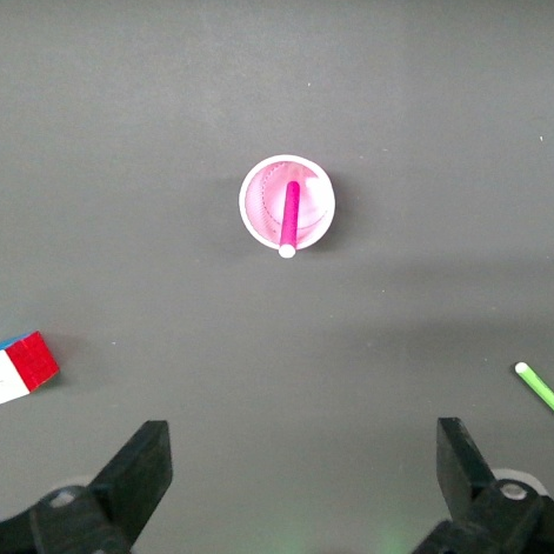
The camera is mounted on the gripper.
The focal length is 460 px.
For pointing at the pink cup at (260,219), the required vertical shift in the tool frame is up.
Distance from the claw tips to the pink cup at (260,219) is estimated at 34.6cm.
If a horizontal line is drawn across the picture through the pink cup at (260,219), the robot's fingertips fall below it.
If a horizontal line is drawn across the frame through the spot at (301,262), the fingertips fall below it.
